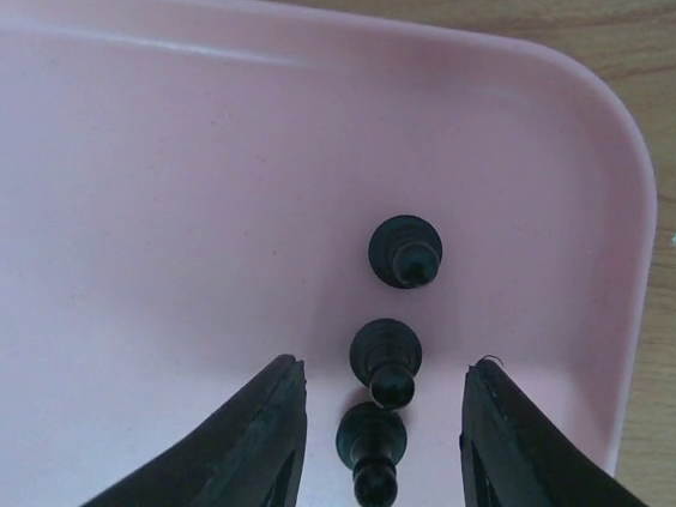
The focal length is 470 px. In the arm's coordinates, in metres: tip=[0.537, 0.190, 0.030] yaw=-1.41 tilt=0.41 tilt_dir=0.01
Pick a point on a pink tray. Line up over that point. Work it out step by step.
Pink tray: at (209, 152)
Where the gripper would land: (389, 385)
Error right in the picture ~ -0.039 m
Error up in the picture ~ 0.047 m
Picture right, in the arm's axes = (cos(yaw), sin(yaw)) = (cos(-1.41), sin(-1.41)) = (0.160, -0.987)
Picture up, in the arm's axes = (-sin(yaw), cos(yaw)) = (0.987, 0.160)
Move = error right * picture right + error up * picture up = -0.039 * (0.160, -0.987) + 0.047 * (0.987, 0.160) = (0.040, 0.046) m
Goal = tip + move = (0.537, 0.190) + (0.040, 0.046) = (0.577, 0.236) m
Distance to move = sqrt(0.040**2 + 0.046**2) = 0.061 m
Lined up before moving (within 0.02 m)? 0.061 >= 0.02, so no
